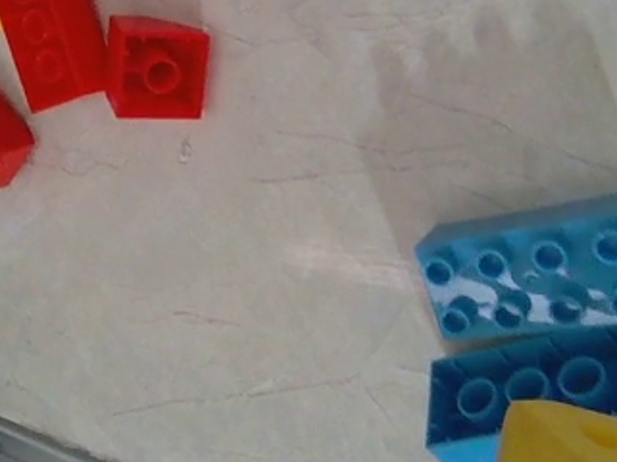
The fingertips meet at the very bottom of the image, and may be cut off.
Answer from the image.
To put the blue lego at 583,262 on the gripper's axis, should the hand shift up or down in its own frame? Down
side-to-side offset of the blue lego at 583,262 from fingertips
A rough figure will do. Right by 10 cm
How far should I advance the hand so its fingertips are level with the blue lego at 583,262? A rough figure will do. 10 cm
